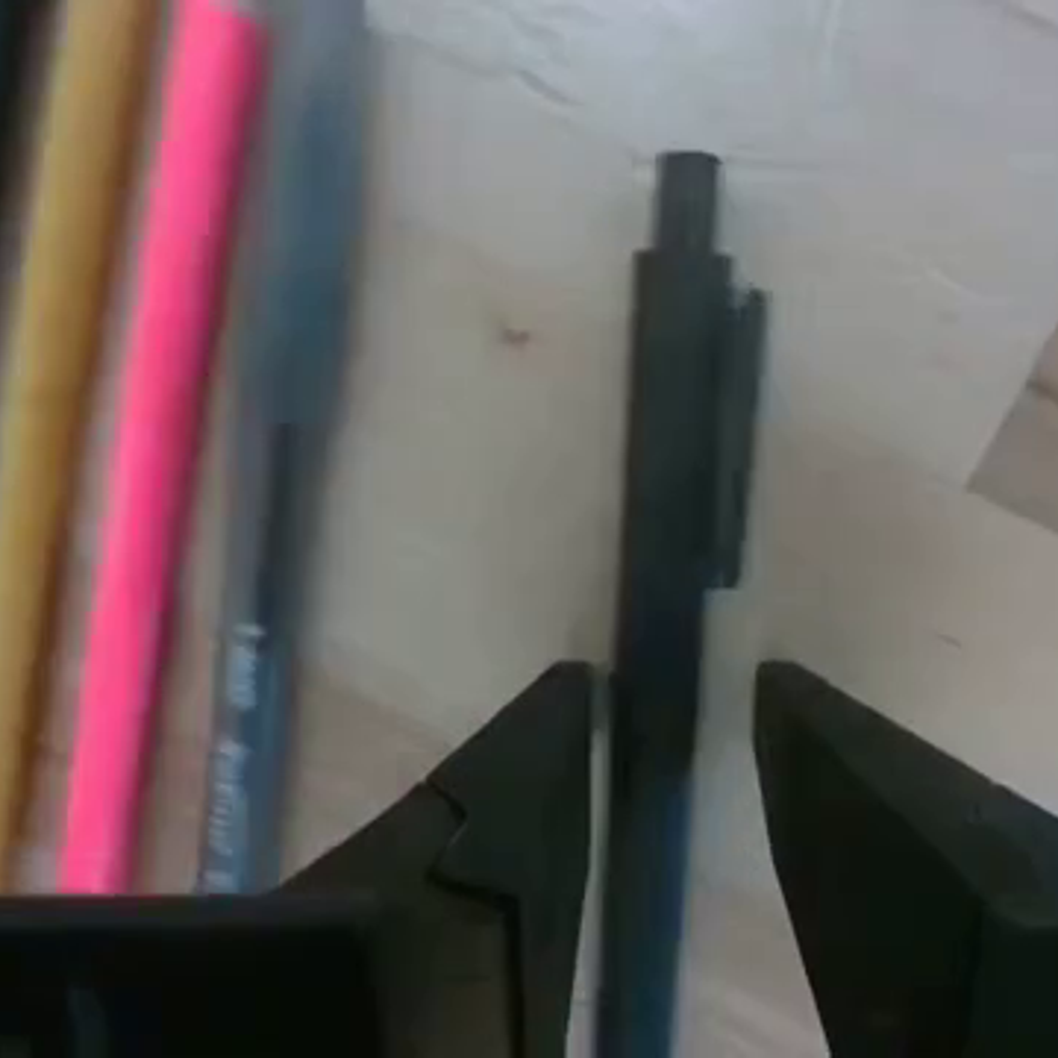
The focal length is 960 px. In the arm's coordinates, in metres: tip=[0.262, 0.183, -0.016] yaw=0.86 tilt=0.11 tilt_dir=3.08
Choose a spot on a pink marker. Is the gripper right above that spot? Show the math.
Pink marker: at (168, 412)
Going straight down, the gripper lands at: (681, 701)
Gap right in the picture ≈ -0.056 m
Gap up in the picture ≈ 0.033 m
Picture right, in the arm's axes = (cos(yaw), sin(yaw)) = (cos(0.86), sin(0.86)) = (0.652, 0.758)
Picture up, in the arm's axes = (-sin(yaw), cos(yaw)) = (-0.758, 0.652)
Move = gap right × picture right + gap up × picture up = -0.056 × (0.652, 0.758) + 0.033 × (-0.758, 0.652) = (-0.062, -0.021) m
Target = tip + move = (0.262, 0.183) + (-0.062, -0.021) = (0.200, 0.162) m
Distance to move = √((-0.062)² + (-0.021)²) = 0.065 m
Lined up (within 0.02 m)? 0.065 ≥ 0.02, so no
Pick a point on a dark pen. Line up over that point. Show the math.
Dark pen: at (674, 504)
Going straight down, the gripper lands at: (681, 701)
Gap right in the picture ≈ -0.002 m
Gap up in the picture ≈ 0.024 m
Picture right, in the arm's axes = (cos(yaw), sin(yaw)) = (cos(0.86), sin(0.86)) = (0.652, 0.758)
Picture up, in the arm's axes = (-sin(yaw), cos(yaw)) = (-0.758, 0.652)
Move = gap right × picture right + gap up × picture up = -0.002 × (0.652, 0.758) + 0.024 × (-0.758, 0.652) = (-0.019, 0.014) m
Target = tip + move = (0.262, 0.183) + (-0.019, 0.014) = (0.243, 0.197) m
Distance to move = √((-0.019)² + 0.014²) = 0.024 m
Already lined up (within 0.02 m)? 0.024 ≥ 0.02, so no
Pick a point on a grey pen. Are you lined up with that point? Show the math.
Grey pen: at (277, 468)
Going straight down, the gripper lands at: (681, 701)
Gap right in the picture ≈ -0.045 m
Gap up in the picture ≈ 0.026 m
Picture right, in the arm's axes = (cos(yaw), sin(yaw)) = (cos(0.86), sin(0.86)) = (0.652, 0.758)
Picture up, in the arm's axes = (-sin(yaw), cos(yaw)) = (-0.758, 0.652)
Move = gap right × picture right + gap up × picture up = -0.045 × (0.652, 0.758) + 0.026 × (-0.758, 0.652) = (-0.049, -0.017) m
Target = tip + move = (0.262, 0.183) + (-0.049, -0.017) = (0.213, 0.166) m
Distance to move = √((-0.049)² + (-0.017)²) = 0.052 m
Lined up (within 0.02 m)? 0.052 ≥ 0.02, so no
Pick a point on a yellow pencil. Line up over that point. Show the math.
Yellow pencil: at (45, 442)
Going straight down, the gripper lands at: (681, 701)
Gap right in the picture ≈ -0.069 m
Gap up in the picture ≈ 0.030 m
Picture right, in the arm's axes = (cos(yaw), sin(yaw)) = (cos(0.86), sin(0.86)) = (0.652, 0.758)
Picture up, in the arm's axes = (-sin(yaw), cos(yaw)) = (-0.758, 0.652)
Move = gap right × picture right + gap up × picture up = -0.069 × (0.652, 0.758) + 0.030 × (-0.758, 0.652) = (-0.068, -0.033) m
Target = tip + move = (0.262, 0.183) + (-0.068, -0.033) = (0.194, 0.150) m
Distance to move = √((-0.068)² + (-0.033)²) = 0.076 m
Already lined up (within 0.02 m)? 0.076 ≥ 0.02, so no
